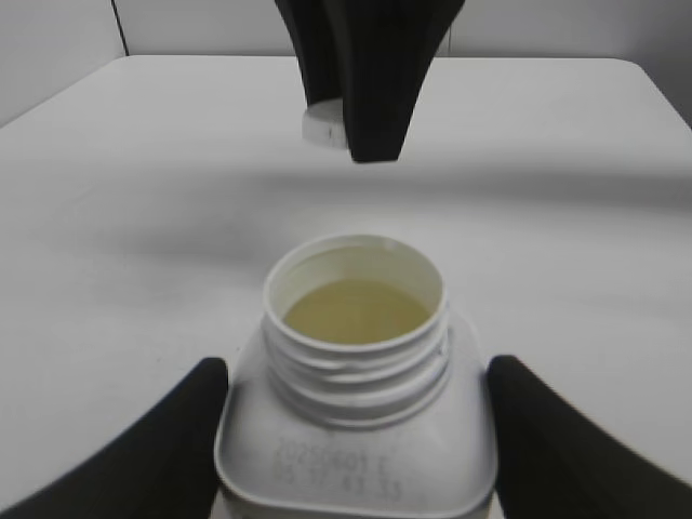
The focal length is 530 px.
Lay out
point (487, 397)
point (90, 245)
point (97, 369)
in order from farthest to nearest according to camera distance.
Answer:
point (90, 245)
point (97, 369)
point (487, 397)

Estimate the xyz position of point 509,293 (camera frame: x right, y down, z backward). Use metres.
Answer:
(0.083, 0.026, -0.270)

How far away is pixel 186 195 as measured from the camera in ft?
1.20

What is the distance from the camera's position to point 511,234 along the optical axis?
1.025 feet

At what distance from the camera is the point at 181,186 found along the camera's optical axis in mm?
376

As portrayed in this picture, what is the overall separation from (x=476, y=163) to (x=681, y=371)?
19.9 centimetres

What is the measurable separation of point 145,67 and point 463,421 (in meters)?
0.61

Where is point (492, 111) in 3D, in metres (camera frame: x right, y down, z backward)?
(0.126, -0.112, -0.459)

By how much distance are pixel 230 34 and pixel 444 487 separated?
2.017ft

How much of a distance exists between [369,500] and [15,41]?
1.791 ft

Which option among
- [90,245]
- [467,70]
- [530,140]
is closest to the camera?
[90,245]

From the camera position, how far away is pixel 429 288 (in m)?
0.10

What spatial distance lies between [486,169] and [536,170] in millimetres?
34

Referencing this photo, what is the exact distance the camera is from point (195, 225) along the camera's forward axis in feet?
1.09

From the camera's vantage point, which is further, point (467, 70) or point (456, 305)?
point (467, 70)

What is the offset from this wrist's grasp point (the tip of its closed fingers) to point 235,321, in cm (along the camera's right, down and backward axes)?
(-5.7, 0.4, -14.1)

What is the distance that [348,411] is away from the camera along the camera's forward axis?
0.295 feet

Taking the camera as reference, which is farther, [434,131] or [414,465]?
[434,131]

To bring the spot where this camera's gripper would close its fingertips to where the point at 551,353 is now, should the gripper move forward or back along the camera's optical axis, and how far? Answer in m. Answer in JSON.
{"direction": "forward", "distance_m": 0.117}

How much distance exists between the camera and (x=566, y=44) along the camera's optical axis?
22.45 inches

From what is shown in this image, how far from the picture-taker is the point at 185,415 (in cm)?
9.3

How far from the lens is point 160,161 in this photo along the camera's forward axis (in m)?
0.41

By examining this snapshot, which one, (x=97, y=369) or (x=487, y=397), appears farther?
(x=97, y=369)

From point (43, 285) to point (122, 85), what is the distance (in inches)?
13.08

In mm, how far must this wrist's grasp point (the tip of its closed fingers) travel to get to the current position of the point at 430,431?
28

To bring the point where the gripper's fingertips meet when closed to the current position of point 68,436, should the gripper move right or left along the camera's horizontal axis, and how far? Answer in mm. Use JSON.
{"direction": "left", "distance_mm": 113}

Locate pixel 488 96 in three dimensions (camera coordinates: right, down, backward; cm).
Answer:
(13.0, -13.3, -48.9)
